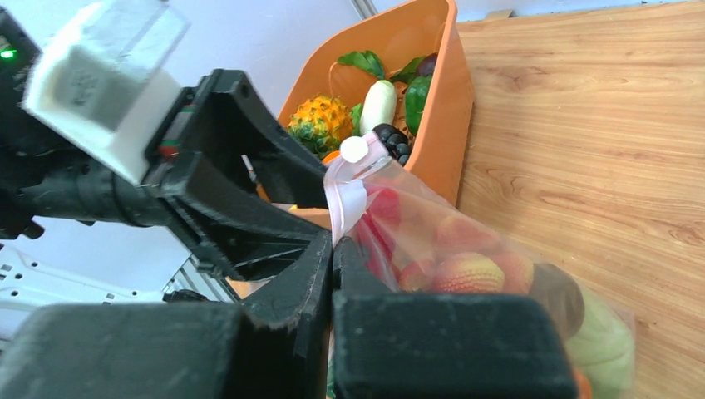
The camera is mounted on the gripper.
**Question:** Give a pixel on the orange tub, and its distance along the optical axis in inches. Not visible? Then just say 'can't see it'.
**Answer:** 400,37, 23 inches

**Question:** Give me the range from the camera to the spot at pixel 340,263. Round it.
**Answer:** 4 inches

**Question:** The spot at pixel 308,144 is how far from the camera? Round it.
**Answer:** 21 inches

